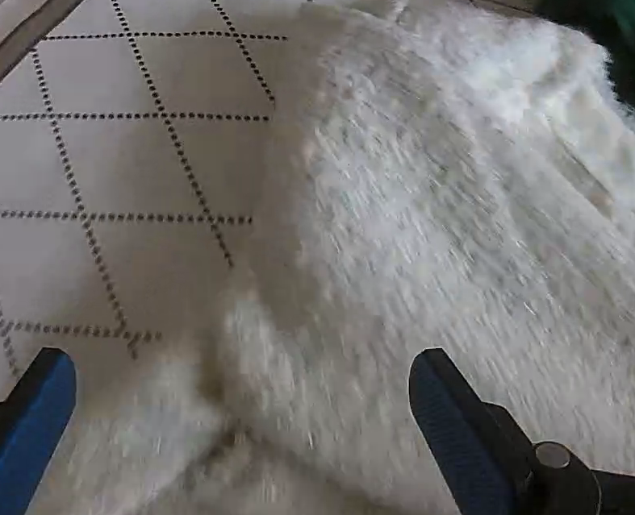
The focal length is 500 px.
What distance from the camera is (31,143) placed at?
0.728ft

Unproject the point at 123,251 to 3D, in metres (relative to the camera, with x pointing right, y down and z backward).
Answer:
(-0.090, -0.002, -0.218)

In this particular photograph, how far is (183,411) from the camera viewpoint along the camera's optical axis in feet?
0.64

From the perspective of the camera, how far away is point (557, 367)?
0.694 ft

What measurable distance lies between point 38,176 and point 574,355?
27.8cm

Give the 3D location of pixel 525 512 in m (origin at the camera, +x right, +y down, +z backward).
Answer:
(0.035, 0.041, -0.068)

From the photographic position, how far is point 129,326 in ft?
0.69

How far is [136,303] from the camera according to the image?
213mm

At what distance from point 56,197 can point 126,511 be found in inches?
5.98

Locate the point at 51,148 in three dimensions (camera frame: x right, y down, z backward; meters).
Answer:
(-0.135, -0.055, -0.224)

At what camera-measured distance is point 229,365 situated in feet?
0.65

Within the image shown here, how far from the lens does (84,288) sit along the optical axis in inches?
8.25

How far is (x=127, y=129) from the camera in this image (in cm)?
23.5

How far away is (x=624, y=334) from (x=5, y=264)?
1.013ft

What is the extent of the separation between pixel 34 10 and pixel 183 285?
20.9 centimetres

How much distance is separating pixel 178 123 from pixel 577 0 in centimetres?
25.5

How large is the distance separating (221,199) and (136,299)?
0.06 m

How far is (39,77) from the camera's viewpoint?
9.21 inches
